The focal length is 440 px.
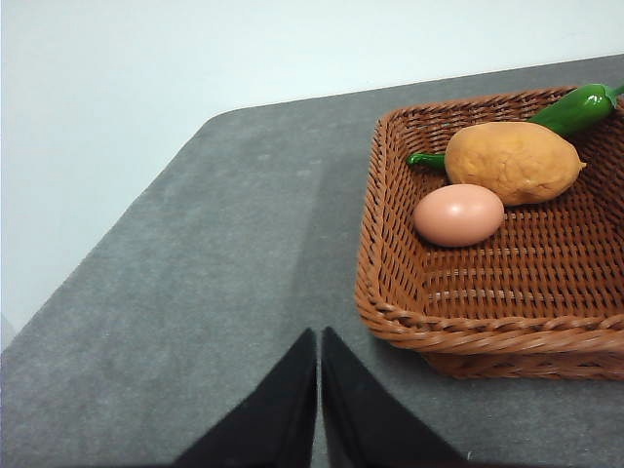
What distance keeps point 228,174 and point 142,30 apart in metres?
0.341

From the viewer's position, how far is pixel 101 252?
0.418 metres

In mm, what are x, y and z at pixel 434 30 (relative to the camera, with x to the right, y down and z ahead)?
(169, -299, 653)

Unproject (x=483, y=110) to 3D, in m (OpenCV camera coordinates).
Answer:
(0.148, -0.113, 0.404)

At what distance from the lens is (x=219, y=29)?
0.678 metres

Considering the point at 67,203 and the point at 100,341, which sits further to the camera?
the point at 67,203

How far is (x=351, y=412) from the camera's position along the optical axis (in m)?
0.080

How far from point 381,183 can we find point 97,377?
0.739 feet

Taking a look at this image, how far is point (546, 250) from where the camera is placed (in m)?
0.297

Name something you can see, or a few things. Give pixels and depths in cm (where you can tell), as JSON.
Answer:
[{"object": "pale pinkish fruit", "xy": [458, 214], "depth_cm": 29.2}, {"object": "wicker basket", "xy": [391, 302]}, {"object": "green pepper", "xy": [577, 107], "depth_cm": 34.3}, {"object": "orange round fruit", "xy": [514, 161], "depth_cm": 30.7}]

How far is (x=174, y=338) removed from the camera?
11.96 inches

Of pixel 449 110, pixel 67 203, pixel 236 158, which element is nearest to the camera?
pixel 449 110

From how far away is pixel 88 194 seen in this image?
0.841m

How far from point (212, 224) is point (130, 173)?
18.65 inches

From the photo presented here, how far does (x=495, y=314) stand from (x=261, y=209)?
0.815ft

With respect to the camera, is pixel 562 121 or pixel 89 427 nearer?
pixel 89 427

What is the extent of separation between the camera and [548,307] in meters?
0.256

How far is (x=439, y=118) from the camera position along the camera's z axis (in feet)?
1.359
